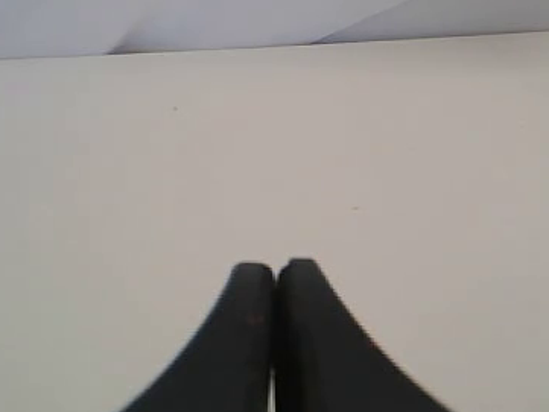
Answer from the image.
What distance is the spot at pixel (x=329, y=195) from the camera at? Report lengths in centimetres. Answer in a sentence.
The distance between the lens and the spot at pixel (x=329, y=195) is 49.2 centimetres.
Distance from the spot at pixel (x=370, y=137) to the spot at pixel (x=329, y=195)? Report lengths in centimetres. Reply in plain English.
Straight-line distance, the spot at pixel (x=329, y=195) to the spot at pixel (x=370, y=137): 8.1 centimetres.
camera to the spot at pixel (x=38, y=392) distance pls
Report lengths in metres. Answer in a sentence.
The camera is separated from the spot at pixel (x=38, y=392) by 0.366 metres.
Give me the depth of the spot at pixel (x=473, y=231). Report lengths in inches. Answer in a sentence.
The spot at pixel (x=473, y=231) sits 17.8 inches from the camera.
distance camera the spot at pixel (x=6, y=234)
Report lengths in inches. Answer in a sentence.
The spot at pixel (x=6, y=234) sits 18.6 inches from the camera.
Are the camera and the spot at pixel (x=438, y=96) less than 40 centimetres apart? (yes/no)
No
